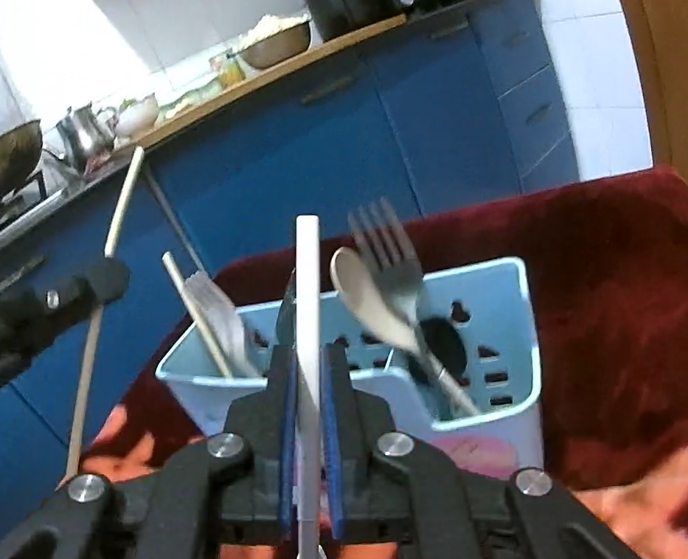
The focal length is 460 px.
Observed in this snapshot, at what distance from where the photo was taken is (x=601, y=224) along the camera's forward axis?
13.74 inches

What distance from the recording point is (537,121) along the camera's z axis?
47.08 inches

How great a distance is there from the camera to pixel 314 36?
3.652 ft

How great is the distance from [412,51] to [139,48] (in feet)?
2.300

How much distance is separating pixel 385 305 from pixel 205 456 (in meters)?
0.143

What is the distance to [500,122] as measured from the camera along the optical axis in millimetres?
1092

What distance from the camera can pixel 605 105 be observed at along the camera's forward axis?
3.871 ft

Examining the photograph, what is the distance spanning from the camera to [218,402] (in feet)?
0.705

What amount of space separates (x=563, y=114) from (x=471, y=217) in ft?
3.668

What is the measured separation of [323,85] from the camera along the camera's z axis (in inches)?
30.31

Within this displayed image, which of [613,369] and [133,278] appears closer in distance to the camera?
[613,369]

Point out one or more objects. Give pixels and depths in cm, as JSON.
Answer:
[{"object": "white chopstick", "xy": [307, 292], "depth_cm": 12.4}, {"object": "red cloth", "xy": [672, 321], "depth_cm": 23.2}, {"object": "wooden spoon", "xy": [362, 296], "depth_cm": 20.7}, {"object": "light-blue caddy", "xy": [495, 321], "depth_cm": 21.4}]

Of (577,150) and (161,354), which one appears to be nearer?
(161,354)

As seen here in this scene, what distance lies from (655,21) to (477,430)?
1.311 meters

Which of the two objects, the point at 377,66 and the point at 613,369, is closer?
the point at 613,369

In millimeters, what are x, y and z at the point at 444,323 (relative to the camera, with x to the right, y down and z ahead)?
(49, 22, 218)

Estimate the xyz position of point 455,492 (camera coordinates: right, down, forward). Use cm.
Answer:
(1.9, 3.6, 6.8)

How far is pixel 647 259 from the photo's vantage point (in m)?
0.287
